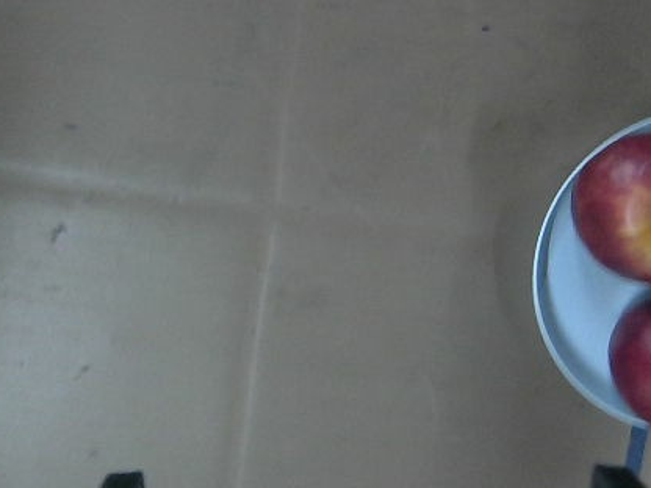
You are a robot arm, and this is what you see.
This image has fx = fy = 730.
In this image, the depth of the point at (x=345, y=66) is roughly 16 inches.
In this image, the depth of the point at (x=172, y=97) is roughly 16 inches.
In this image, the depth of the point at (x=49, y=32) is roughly 16 inches.
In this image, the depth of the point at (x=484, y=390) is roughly 17 inches.
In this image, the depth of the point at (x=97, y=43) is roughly 16 inches.
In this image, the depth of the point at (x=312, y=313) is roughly 17 inches.
